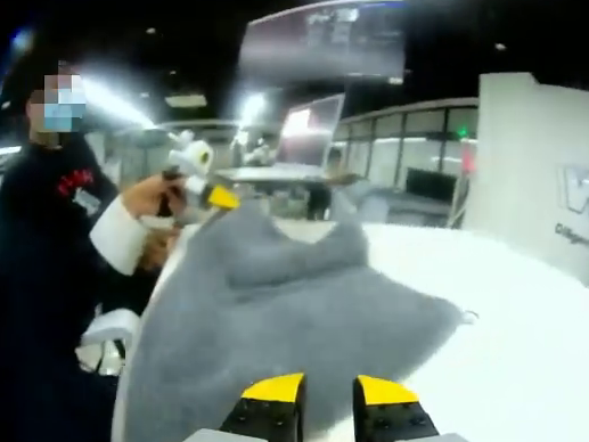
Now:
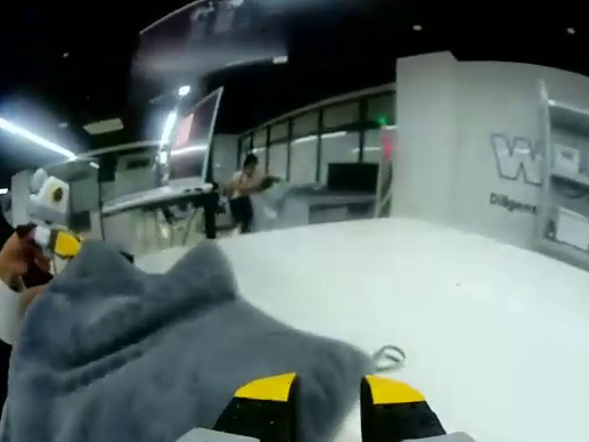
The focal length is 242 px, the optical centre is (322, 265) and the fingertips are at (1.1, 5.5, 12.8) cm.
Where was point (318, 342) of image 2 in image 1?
[435, 302]
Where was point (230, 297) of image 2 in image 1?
[361, 266]
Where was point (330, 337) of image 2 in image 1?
[445, 299]
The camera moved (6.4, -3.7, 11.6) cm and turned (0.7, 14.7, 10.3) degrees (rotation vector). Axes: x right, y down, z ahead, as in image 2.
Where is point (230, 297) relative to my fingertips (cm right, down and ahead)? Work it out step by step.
Same point in image 1: (361, 266)
Lens distortion: too large to triangulate
Estimated depth ~ 24.8 cm
Right of the camera ~ -10.0 cm
Down from the camera ~ 3.6 cm
Offset = (right, down, depth) - fingertips = (-10.0, 3.6, 24.8) - (1.1, 5.5, 12.8) = (-11.1, -1.9, 12.0) cm
Between the fingers? no
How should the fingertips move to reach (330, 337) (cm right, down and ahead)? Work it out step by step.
Same point in image 1: (445, 299)
Lens distortion: noticeable, but triangulation still works here
Corrected for the turn = (445, 299) rotated by (-0.7, -14.7, -10.3) degrees = (379, 284)
Shift in y = 284 - 337 = -53 px
Pixels from centre = 284 - 265 = 19 px
Depth = (focal length * move down - pixels from centre * move ahead) / shift = (242 * (-3.7) - 19 * 11.6) / (-53) = (-895.4 - 220.4) / (-53) = -1115.8 / (-53) = 21.1 cm
Right of the camera ~ 0.8 cm
Down from the camera ~ 6.6 cm
Offset = (right, down, depth) - fingertips = (0.8, 6.6, 21.1) - (1.1, 5.5, 12.8) = (-0.3, 1.1, 8.3) cm
Between the fingers? no
